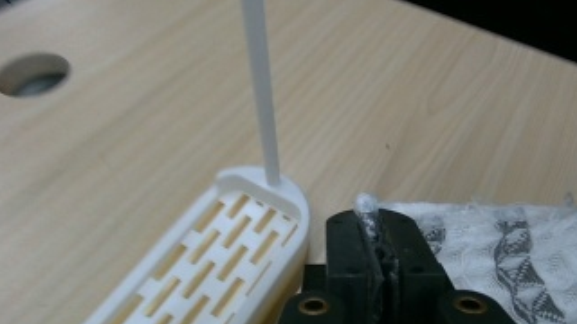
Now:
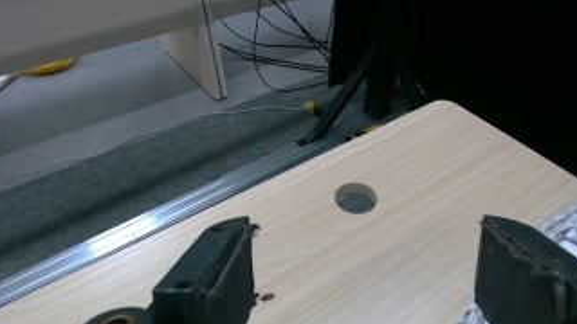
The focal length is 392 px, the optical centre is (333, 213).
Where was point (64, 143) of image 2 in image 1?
out of view
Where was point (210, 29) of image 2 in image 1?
out of view
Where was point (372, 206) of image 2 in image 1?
[60, 78]
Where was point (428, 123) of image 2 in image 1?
out of view
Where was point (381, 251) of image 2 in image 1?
[75, 138]
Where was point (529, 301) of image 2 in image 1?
on the gripper
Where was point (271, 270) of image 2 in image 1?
out of view
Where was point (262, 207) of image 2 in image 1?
out of view
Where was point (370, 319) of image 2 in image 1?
[53, 244]
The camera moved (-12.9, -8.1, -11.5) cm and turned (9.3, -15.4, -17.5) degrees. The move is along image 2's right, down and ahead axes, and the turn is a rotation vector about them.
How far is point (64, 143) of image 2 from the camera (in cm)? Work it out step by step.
Match in image 1: out of view, so can't triangulate
Depth ≈ 148.5 cm
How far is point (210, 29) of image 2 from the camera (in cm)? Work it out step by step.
Match in image 1: out of view, so can't triangulate
Depth ≈ 147.6 cm
